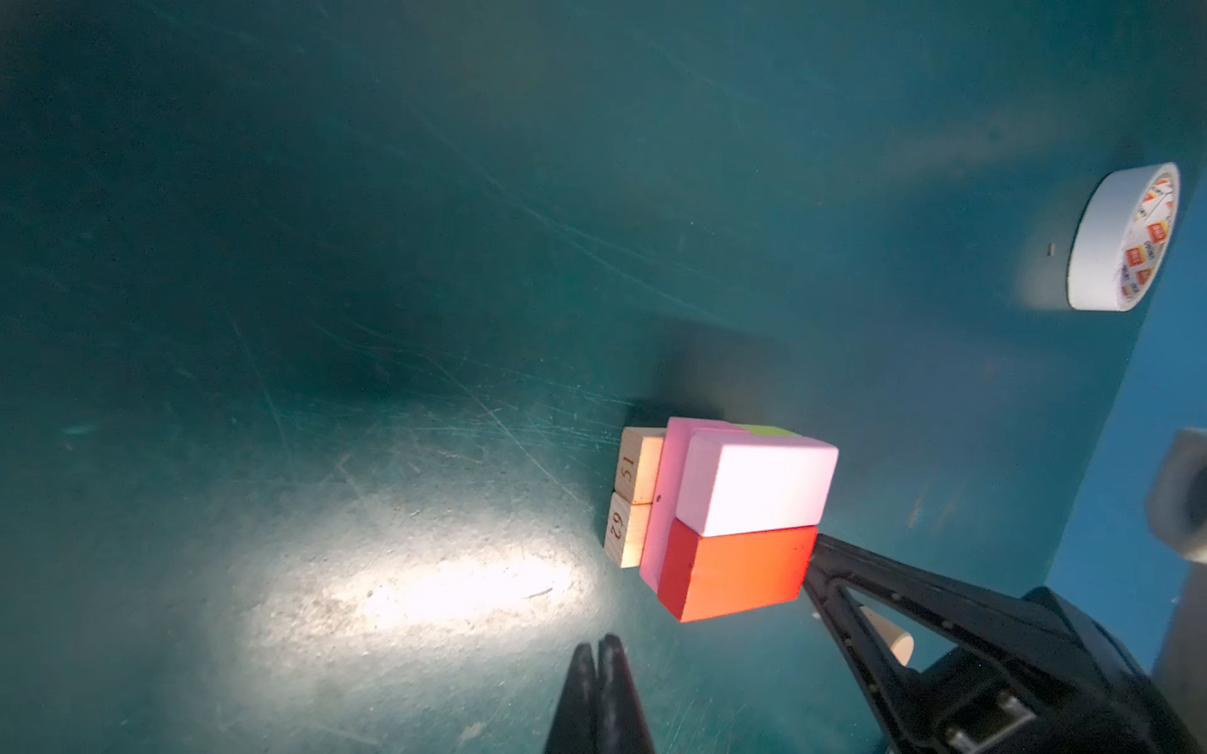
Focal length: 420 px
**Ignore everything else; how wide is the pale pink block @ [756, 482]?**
~3.1 centimeters

